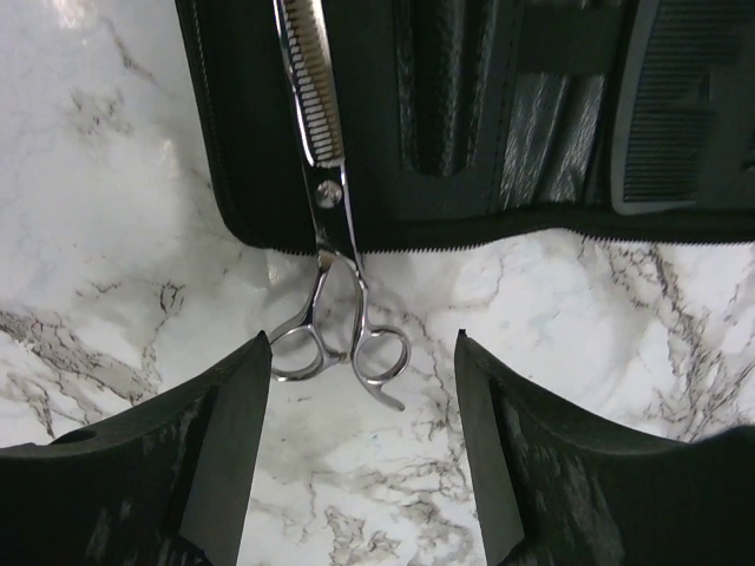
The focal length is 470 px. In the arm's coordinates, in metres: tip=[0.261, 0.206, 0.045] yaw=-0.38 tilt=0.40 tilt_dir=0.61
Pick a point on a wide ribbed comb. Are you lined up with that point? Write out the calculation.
Wide ribbed comb: pixel (678, 106)
Spot straight below the gripper: (345, 295)
Error right in the picture: about 0.105 m
Error up in the picture: about 0.067 m
Picture right, in the arm's axes = (cos(yaw), sin(yaw)) = (cos(-0.38), sin(-0.38)) = (0.929, -0.371)
Picture up, in the arm's axes = (-sin(yaw), cos(yaw)) = (0.371, 0.929)
Move = error right * picture right + error up * picture up = 0.105 * (0.929, -0.371) + 0.067 * (0.371, 0.929) = (0.122, 0.023) m
New position = tip + move = (0.261, 0.206) + (0.122, 0.023) = (0.383, 0.229) m
Distance to move = sqrt(0.122^2 + 0.023^2) = 0.124 m
Lined up (within 0.02 m)? 0.124 >= 0.02, so no
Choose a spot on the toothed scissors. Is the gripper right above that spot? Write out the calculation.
Toothed scissors: pixel (321, 176)
Spot straight below the gripper: (345, 295)
Error right in the picture: about -0.007 m
Error up in the picture: about 0.051 m
Picture right, in the arm's axes = (cos(yaw), sin(yaw)) = (cos(-0.38), sin(-0.38)) = (0.929, -0.371)
Picture up, in the arm's axes = (-sin(yaw), cos(yaw)) = (0.371, 0.929)
Move = error right * picture right + error up * picture up = -0.007 * (0.929, -0.371) + 0.051 * (0.371, 0.929) = (0.012, 0.050) m
New position = tip + move = (0.261, 0.206) + (0.012, 0.050) = (0.273, 0.256) m
Distance to move = sqrt(0.012^2 + 0.050^2) = 0.051 m
Lined up (within 0.02 m)? 0.051 >= 0.02, so no
